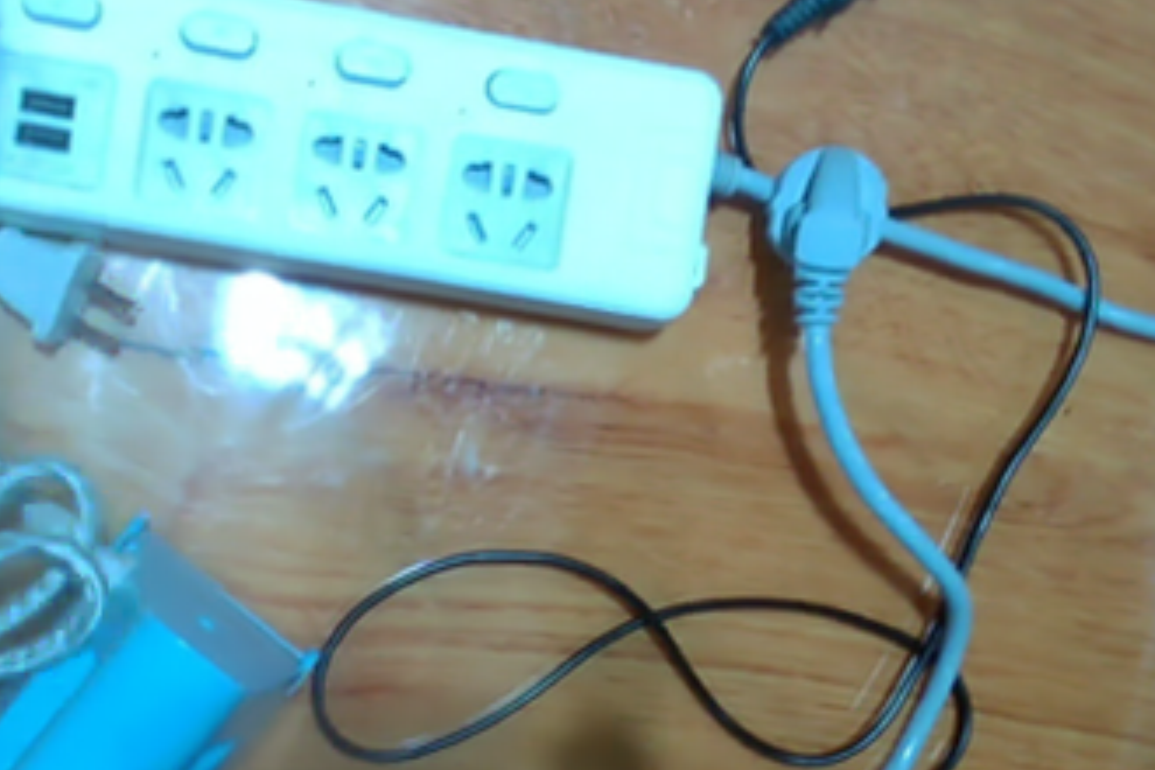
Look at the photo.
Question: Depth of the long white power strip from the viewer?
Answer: 42.9 centimeters

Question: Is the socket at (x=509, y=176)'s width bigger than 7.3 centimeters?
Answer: No

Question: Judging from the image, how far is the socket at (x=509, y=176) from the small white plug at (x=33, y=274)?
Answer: 13.5 centimeters

